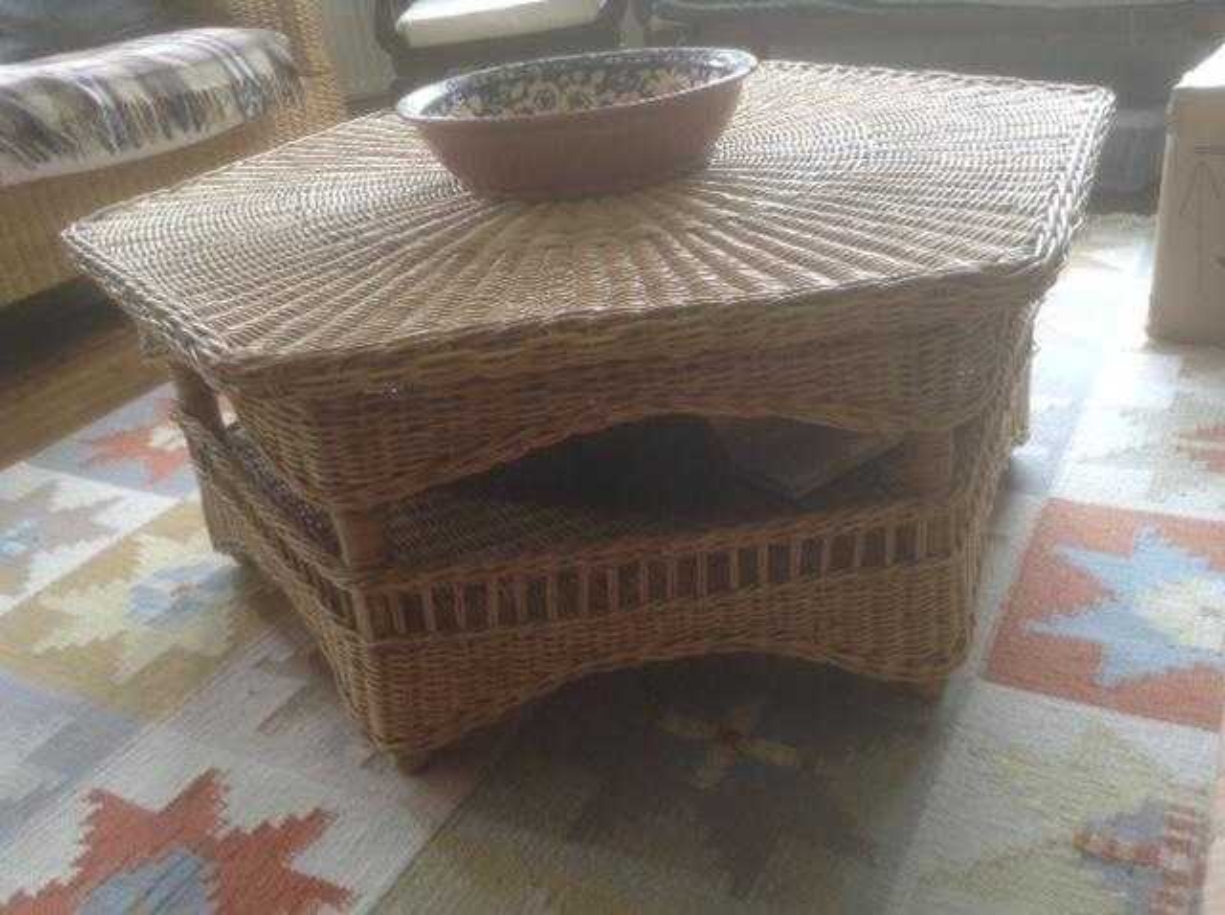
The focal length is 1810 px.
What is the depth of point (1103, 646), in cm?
164.0
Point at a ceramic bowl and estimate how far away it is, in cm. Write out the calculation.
Pixel: (580, 121)
Edge pixels: (423, 136), (737, 98)
Size in pixels = sqrt((737 - 423)^2 + (136 - 98)^2) = 316 px
True size: about 28.5 cm
Distance = focal length * true size / size in pixels = 1810 * 28.5 / 316 = 163.2 cm
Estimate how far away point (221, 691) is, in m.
1.706
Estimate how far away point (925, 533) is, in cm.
151.9
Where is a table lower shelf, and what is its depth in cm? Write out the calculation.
Pixel: (613, 582)
Edge pixels: (222, 548), (975, 565)
Size in pixels = sqrt((975 - 222)^2 + (565 - 548)^2) = 753 px
True size: about 63.8 cm
Distance = focal length * true size / size in pixels = 1810 * 63.8 / 753 = 153.4 cm
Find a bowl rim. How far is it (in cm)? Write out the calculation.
Pixel: (446, 85)
Edge pixels: (397, 111), (757, 62)
Size in pixels = sqrt((757 - 397)^2 + (111 - 62)^2) = 363 px
True size: about 34.4 cm
Distance = focal length * true size / size in pixels = 1810 * 34.4 / 363 = 171.5 cm
